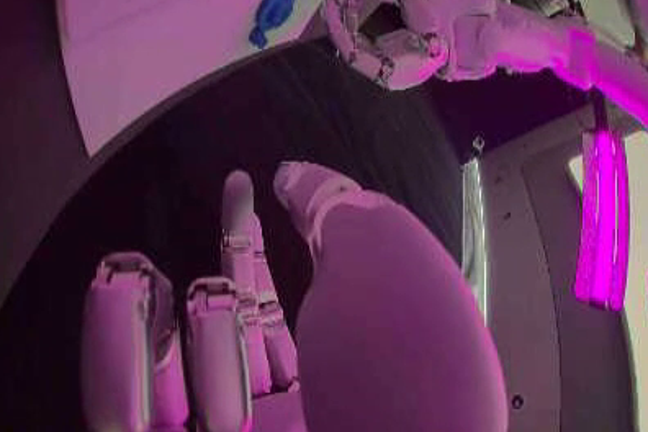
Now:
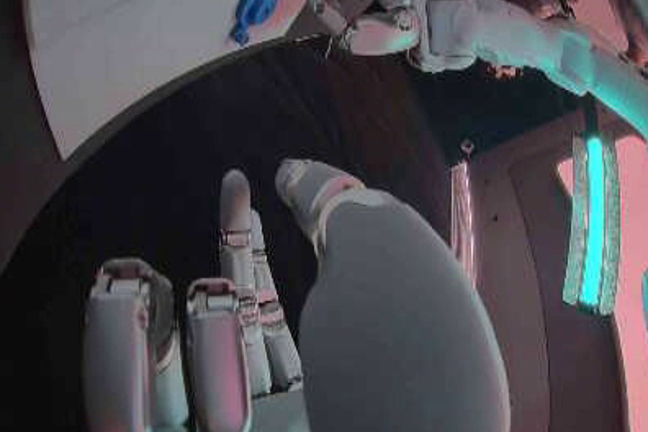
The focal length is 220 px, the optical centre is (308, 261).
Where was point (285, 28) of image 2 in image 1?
[300, 30]
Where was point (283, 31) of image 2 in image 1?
[298, 34]
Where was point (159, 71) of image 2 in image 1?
[183, 72]
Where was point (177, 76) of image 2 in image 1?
[199, 77]
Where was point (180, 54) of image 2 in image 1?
[203, 57]
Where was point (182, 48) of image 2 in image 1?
[205, 50]
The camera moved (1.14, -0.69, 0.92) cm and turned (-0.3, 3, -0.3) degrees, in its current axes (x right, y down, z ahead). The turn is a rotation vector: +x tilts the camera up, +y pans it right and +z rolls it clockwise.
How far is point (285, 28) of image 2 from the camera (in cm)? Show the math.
In image 1: (300, 30)
Lens distortion: small
Corrected for the turn = (300, 30) rotated by (0.3, -3, 0.3) degrees = (290, 27)
Parallax in x = 290 - 285 = 5 px, too small to triangulate
Depth by eye ≈ 32.0 cm
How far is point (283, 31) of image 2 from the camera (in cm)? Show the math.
In image 1: (298, 34)
Lens distortion: small
Corrected for the turn = (298, 34) rotated by (0.3, -3, 0.3) degrees = (288, 31)
Parallax in x = 288 - 283 = 5 px, too small to triangulate
Depth by eye ≈ 32.7 cm
